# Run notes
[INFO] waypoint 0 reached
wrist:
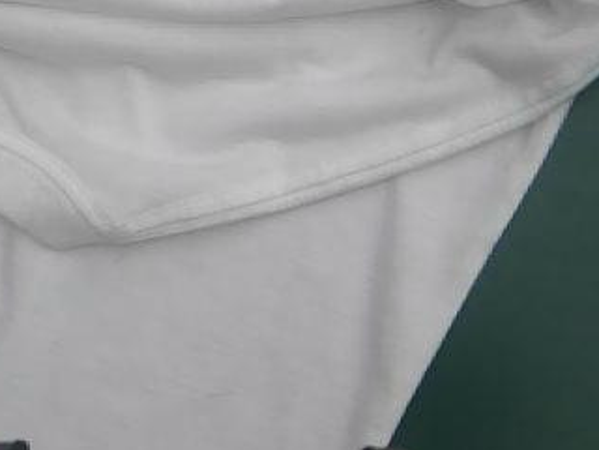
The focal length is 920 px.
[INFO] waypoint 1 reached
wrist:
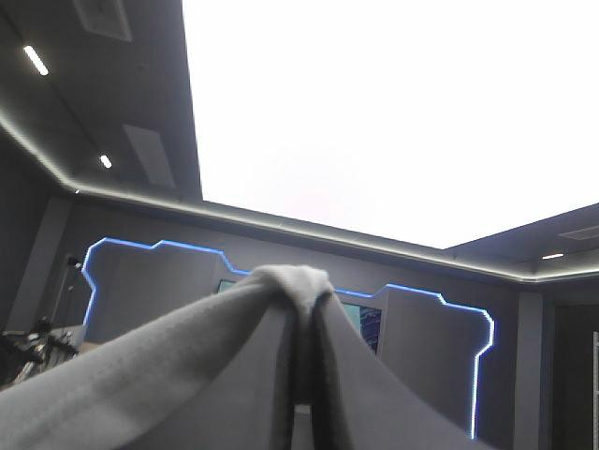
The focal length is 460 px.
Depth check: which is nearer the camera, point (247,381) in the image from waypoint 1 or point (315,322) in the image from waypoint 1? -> Should be point (247,381) in the image from waypoint 1.
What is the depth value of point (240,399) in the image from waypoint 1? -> Point (240,399) in the image from waypoint 1 sits about 72 mm away.
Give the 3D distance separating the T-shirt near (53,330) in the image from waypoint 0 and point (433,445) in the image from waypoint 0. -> Best guess: 129 mm.
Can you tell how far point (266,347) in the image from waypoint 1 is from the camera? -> About 89 mm.
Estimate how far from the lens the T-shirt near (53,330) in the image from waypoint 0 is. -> The depth is 304 mm.
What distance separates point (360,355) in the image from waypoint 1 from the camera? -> I'd say 87 mm.
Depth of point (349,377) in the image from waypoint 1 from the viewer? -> 79 mm, roughly.
